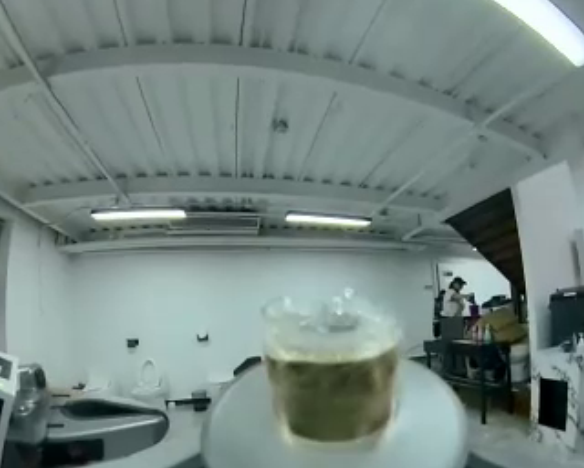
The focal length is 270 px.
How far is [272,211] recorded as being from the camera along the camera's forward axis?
4.19m

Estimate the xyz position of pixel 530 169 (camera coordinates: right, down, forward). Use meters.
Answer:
(2.450, -0.854, 2.349)

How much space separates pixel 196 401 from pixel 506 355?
4244 millimetres

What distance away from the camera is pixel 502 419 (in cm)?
186.5

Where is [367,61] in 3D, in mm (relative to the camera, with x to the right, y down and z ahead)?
(469, -1219, 1819)

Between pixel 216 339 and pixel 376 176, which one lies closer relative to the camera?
pixel 376 176

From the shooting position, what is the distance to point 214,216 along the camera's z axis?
3764 mm

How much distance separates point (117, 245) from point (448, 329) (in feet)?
16.17

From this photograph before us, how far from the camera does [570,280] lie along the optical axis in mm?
2413

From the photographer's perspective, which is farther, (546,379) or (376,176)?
(376,176)

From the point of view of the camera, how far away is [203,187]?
3.20 metres

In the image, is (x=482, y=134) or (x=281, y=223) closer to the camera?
(x=482, y=134)

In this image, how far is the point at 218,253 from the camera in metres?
4.57

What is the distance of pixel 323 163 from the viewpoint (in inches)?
121.89

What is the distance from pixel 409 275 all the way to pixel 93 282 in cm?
553.3

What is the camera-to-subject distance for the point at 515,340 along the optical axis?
7.889 feet

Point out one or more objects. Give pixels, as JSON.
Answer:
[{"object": "pale bottle", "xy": [329, 454]}]

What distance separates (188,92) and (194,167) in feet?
3.50
